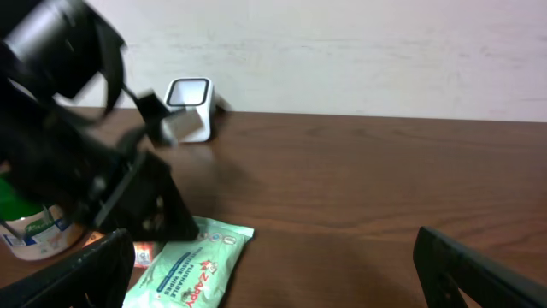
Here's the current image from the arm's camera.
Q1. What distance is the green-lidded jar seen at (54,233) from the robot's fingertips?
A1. Roughly 296 mm.

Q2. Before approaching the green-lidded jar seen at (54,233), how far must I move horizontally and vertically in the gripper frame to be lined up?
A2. 225 mm to the left, 123 mm down.

